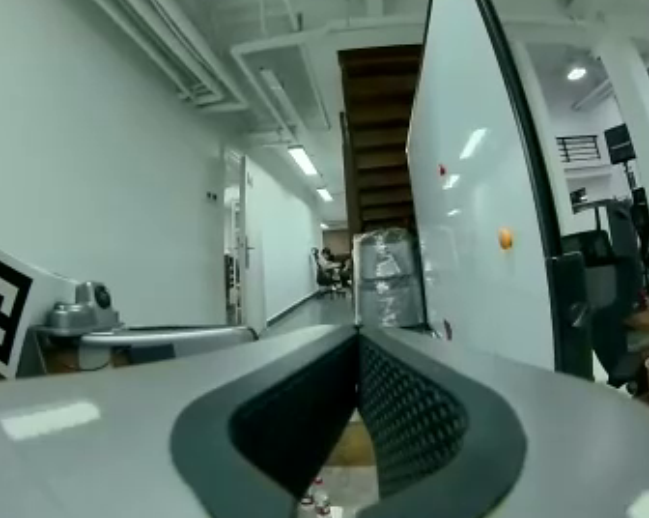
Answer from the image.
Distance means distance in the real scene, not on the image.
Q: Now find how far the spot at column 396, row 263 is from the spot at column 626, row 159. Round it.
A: 2.4 m
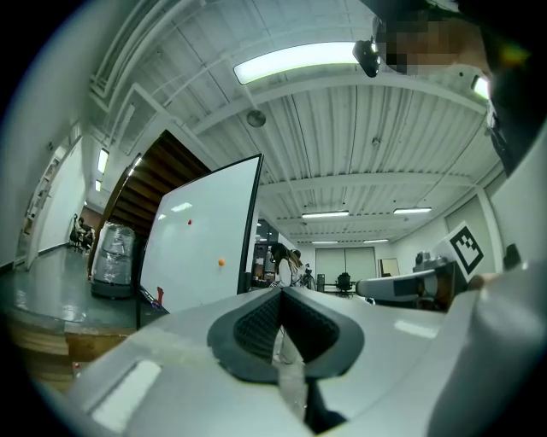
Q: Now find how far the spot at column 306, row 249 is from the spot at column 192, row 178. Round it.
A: 4.5 m
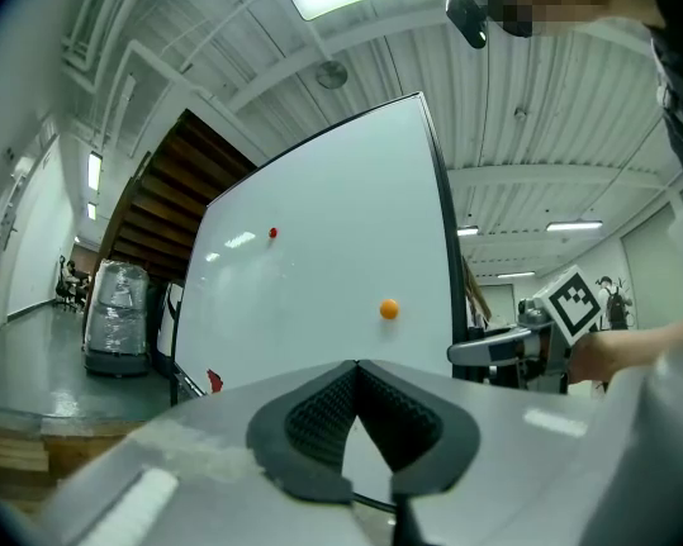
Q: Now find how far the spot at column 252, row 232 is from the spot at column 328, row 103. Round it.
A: 1.6 m
